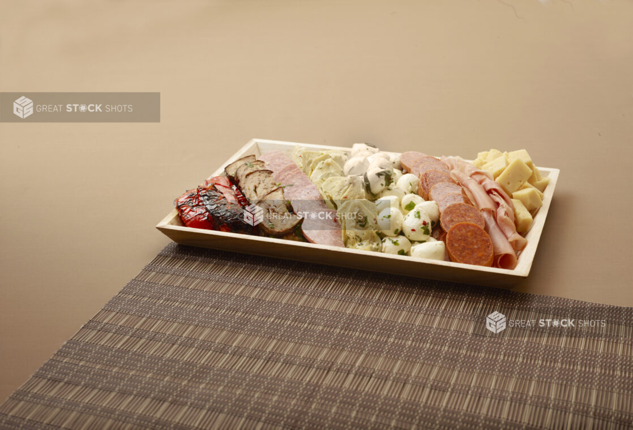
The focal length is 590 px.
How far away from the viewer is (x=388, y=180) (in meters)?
2.25

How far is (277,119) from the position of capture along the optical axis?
366 cm

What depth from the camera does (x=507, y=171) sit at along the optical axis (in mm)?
2297

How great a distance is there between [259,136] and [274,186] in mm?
1183

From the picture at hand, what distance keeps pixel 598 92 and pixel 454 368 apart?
259 cm

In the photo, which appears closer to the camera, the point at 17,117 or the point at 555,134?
the point at 555,134

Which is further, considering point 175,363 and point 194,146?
point 194,146

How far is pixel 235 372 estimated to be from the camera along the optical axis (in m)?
1.69

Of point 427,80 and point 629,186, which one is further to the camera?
point 427,80

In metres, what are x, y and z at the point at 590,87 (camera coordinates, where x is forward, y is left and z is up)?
(3.62, -1.69, 0.78)

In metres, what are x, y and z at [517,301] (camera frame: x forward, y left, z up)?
(1.93, -0.66, -0.28)

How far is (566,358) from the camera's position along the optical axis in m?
1.69

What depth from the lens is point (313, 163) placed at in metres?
2.52

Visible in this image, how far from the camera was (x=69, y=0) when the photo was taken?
217 inches

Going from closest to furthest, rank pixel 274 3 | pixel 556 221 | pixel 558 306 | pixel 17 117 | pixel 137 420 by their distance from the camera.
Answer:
pixel 137 420
pixel 558 306
pixel 556 221
pixel 17 117
pixel 274 3

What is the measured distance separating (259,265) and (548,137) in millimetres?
1881

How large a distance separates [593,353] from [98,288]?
5.52 feet

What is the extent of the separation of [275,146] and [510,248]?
1.26 meters

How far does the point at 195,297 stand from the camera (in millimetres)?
2012

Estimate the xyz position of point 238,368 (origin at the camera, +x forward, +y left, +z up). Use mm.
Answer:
(1706, 226, -446)

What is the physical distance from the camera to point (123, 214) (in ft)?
8.84

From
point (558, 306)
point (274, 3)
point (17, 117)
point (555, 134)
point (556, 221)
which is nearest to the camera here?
point (558, 306)

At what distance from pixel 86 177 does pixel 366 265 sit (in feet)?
5.72
